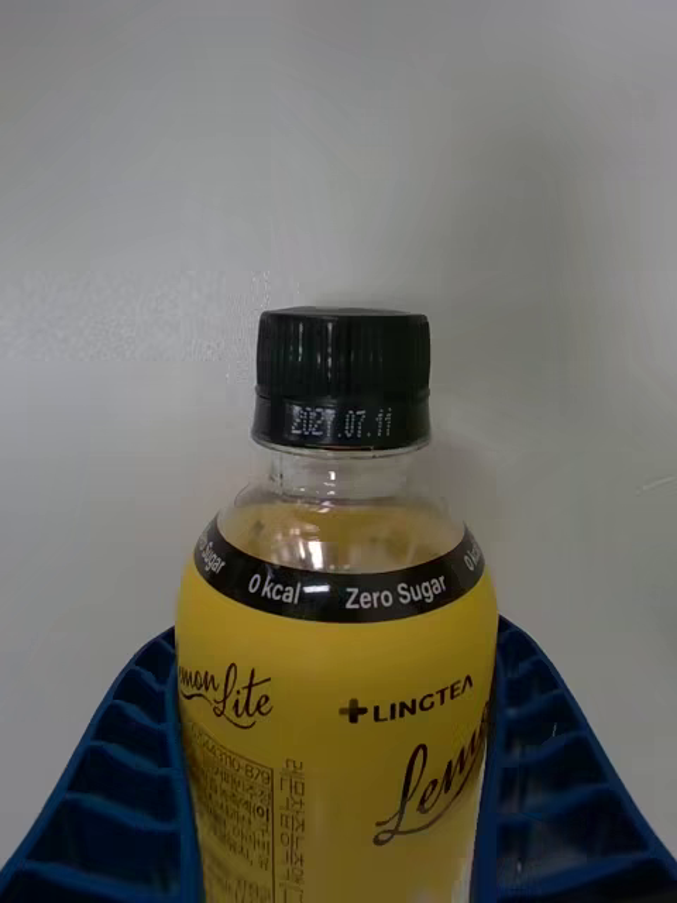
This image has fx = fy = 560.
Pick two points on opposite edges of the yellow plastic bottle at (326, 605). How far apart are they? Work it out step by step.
Physical size ≈ 6.2 cm
Opposite edges: (178, 605), (495, 605)
Size in pixels = 495 - 178 = 317 px
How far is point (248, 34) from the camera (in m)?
0.116
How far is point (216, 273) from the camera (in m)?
0.129
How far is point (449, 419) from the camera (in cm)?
13.9
